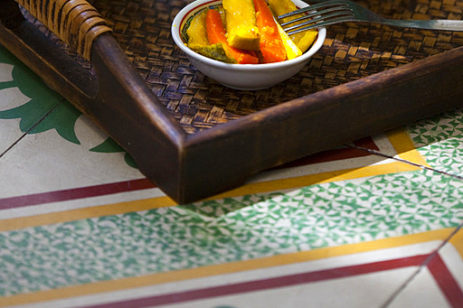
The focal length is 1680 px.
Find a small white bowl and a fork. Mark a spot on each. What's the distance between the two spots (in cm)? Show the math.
Small white bowl: pixel (239, 70), depth ≈ 76.5 cm
Fork: pixel (369, 16), depth ≈ 81.9 cm
Gap in the image plane ≈ 6.7 cm
Depth gap = 81.9 − 76.5 = 5.4 cm
Distance = √(gap in the image plane² + depth gap²) = √(6.7² + 5.4²) = 8.6 cm
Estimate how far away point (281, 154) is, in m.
0.76
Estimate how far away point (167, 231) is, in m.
0.74
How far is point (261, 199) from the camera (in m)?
0.76
